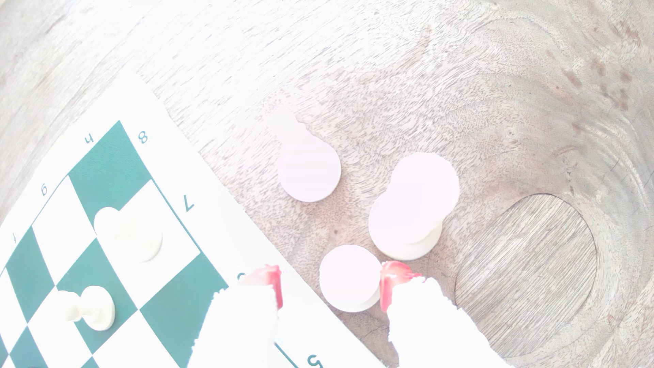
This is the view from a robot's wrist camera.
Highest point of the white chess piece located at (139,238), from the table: 2.8cm
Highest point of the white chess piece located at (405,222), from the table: 5.1cm
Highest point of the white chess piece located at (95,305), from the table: 2.8cm
